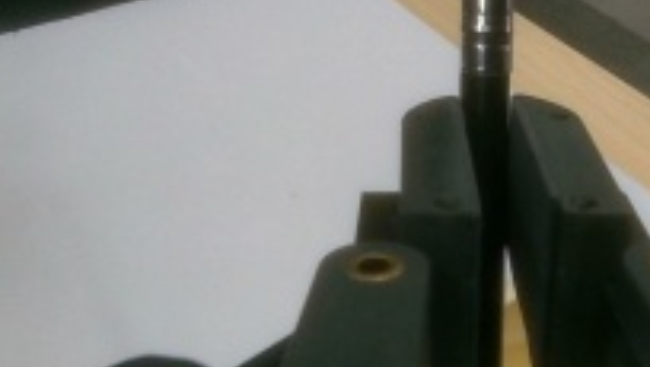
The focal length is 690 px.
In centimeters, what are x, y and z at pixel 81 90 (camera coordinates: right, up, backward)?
(-14.4, 5.7, -43.4)

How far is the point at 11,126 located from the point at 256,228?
163 mm

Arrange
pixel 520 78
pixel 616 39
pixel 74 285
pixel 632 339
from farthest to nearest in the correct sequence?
pixel 616 39 > pixel 520 78 > pixel 74 285 > pixel 632 339

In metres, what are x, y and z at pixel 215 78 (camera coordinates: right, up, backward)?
(-0.067, 0.066, -0.440)

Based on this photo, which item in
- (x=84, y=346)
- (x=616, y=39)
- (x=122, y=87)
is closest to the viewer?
(x=84, y=346)

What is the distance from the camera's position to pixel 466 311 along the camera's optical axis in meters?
0.078

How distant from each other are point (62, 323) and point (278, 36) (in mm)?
235

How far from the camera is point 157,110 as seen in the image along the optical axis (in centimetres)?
41.9

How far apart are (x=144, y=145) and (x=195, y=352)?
13.7 cm

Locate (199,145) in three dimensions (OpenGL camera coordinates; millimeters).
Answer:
(-68, 22, -395)

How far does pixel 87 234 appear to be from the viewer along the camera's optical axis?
351 millimetres

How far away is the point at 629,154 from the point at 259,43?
0.250 m

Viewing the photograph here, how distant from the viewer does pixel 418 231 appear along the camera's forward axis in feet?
0.244

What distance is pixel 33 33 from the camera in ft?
1.573

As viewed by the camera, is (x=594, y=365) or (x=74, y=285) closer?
(x=594, y=365)

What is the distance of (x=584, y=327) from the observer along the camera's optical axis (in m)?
0.078

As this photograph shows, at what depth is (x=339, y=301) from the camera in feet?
0.217

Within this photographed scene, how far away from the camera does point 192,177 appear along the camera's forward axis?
37.7 centimetres

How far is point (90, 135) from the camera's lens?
0.403 m

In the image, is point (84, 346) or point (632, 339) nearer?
point (632, 339)

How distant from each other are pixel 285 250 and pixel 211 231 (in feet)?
0.126

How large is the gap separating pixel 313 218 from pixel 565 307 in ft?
0.910

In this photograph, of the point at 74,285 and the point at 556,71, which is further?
the point at 556,71
